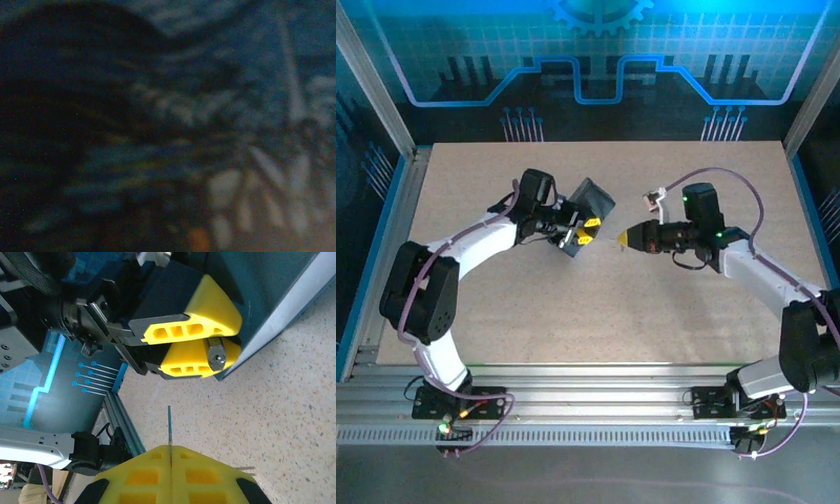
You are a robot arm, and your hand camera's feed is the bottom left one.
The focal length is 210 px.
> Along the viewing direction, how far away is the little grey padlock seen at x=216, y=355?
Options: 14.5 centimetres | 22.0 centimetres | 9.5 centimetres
14.5 centimetres
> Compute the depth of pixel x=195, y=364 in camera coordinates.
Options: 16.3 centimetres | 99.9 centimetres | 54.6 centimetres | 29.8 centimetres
16.3 centimetres
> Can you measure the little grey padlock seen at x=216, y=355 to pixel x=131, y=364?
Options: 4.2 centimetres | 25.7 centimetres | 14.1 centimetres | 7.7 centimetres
7.7 centimetres
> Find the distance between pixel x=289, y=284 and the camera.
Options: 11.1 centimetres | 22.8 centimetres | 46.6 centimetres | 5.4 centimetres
11.1 centimetres
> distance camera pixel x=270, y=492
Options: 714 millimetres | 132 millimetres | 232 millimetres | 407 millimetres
232 millimetres
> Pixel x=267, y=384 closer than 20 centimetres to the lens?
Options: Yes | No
No
